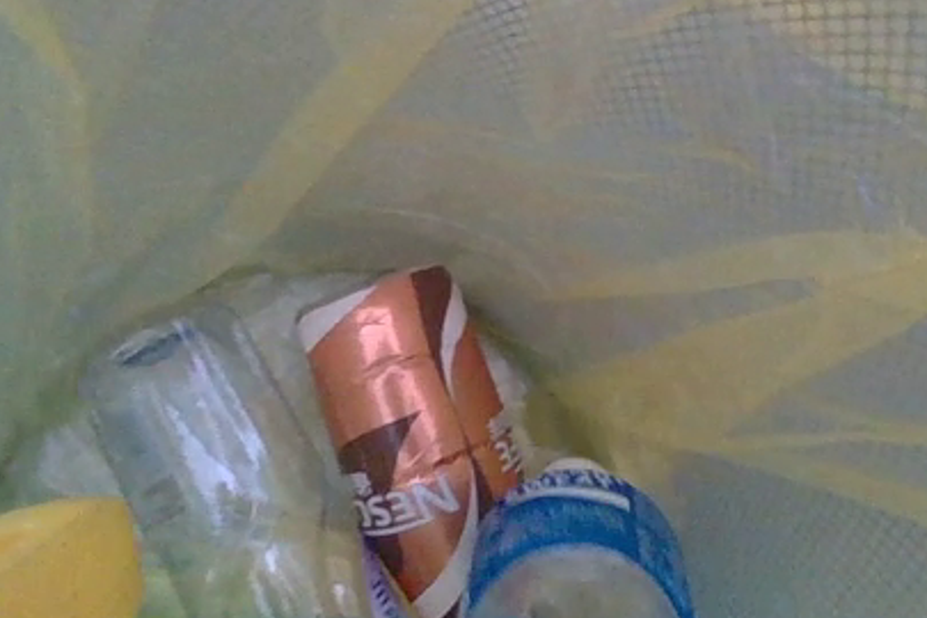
Query: If the gripper needs to reach the bottle located at 239,500, does it go left or right from the camera's viewpoint?
Result: left
Query: Viewed in portrait after an anticlockwise quarter-turn, does the bin located at 788,24 lie toward the bottom or top?
Result: top
Query: To keep the part of the bin located at 788,24 in the shot while discarding one half, left or right, which half goes?
Result: left
